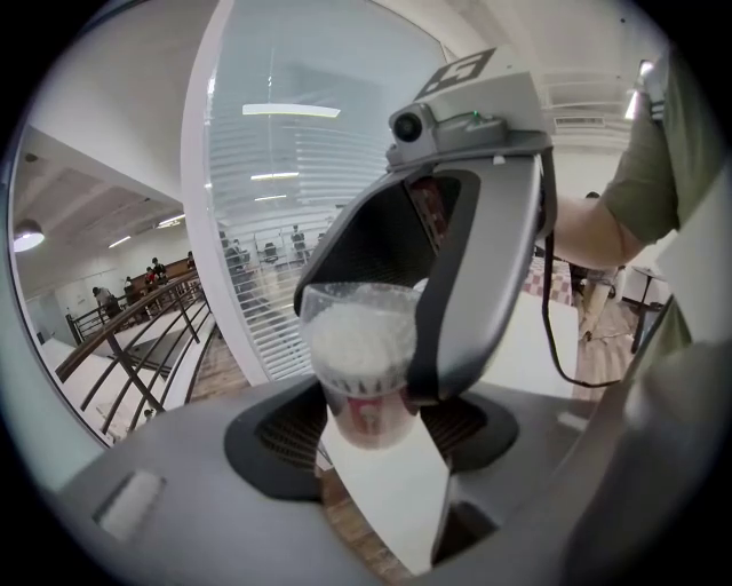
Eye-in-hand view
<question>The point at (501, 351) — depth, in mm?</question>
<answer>Looks like 468 mm.</answer>
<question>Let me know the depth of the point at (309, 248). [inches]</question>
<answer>Close to 17.6 in.</answer>
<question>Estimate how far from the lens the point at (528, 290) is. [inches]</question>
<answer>Depth: 32.6 in.</answer>
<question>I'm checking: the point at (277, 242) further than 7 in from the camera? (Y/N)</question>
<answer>Y</answer>
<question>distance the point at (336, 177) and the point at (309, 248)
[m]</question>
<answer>0.216 m or so.</answer>
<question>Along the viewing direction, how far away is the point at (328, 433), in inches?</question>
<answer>I'd say 12.1 in.</answer>
